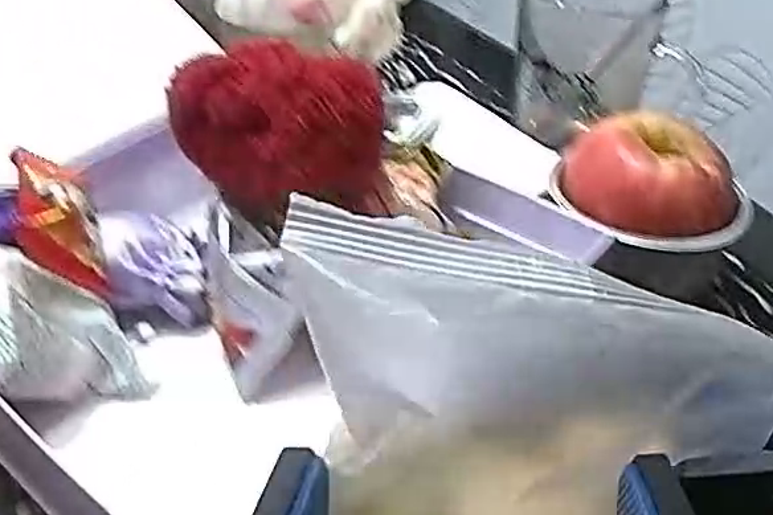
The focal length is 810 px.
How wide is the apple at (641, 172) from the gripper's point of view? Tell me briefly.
The physical width of the apple at (641, 172) comes out to 3.1 inches.
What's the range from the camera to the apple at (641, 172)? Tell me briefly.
The depth of the apple at (641, 172) is 13.5 inches.
